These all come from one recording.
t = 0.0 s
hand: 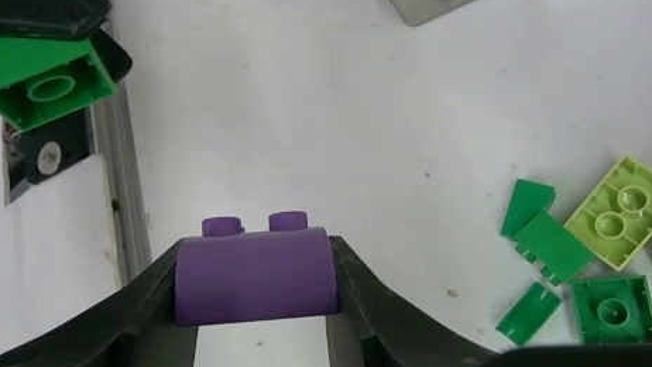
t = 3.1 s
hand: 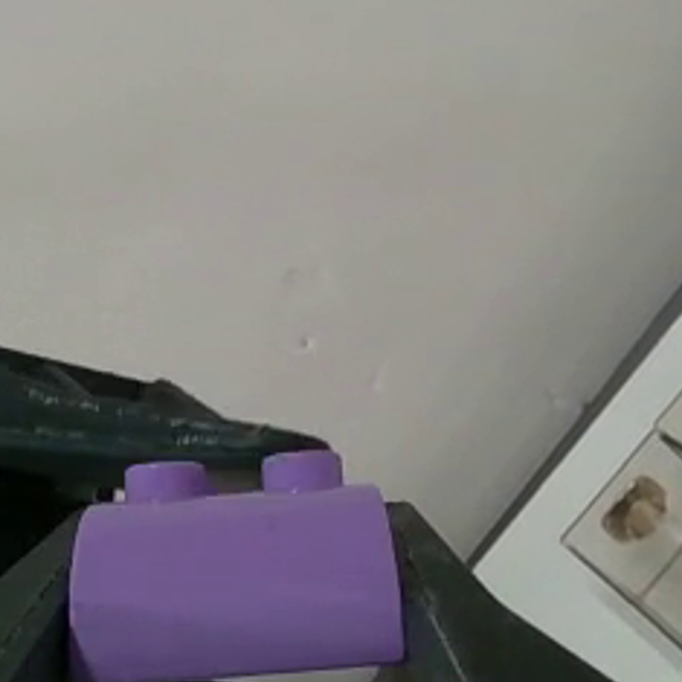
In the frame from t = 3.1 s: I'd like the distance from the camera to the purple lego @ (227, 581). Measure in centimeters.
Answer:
11.3 cm.
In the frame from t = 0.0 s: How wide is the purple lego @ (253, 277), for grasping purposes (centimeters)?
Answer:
1.8 cm.
